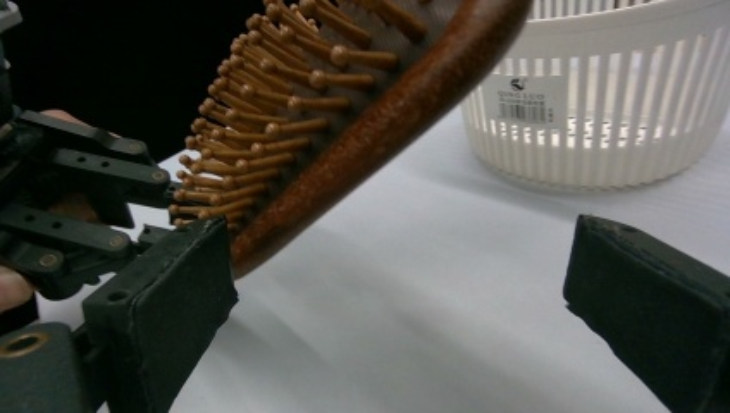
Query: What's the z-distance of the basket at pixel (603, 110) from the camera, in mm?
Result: 183 mm
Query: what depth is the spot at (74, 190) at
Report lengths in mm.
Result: 176 mm
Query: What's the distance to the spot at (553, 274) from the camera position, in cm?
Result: 18.1 cm
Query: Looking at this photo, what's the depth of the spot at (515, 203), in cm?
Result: 22.8 cm
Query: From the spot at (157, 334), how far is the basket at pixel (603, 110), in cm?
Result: 20.6 cm
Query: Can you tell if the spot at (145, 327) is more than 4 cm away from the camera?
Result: yes
